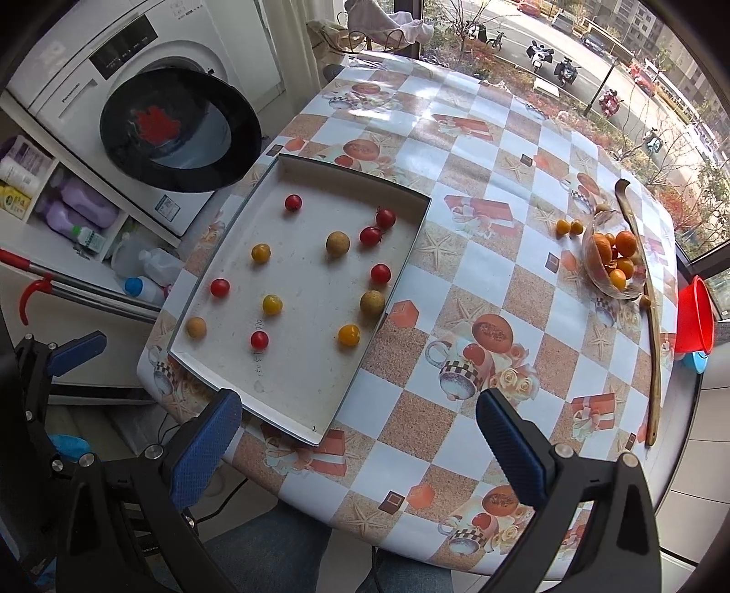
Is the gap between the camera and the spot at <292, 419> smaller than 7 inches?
No
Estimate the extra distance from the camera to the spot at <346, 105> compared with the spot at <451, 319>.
3.3 inches, approximately.
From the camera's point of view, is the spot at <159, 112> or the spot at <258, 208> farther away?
Looks like the spot at <159, 112>.
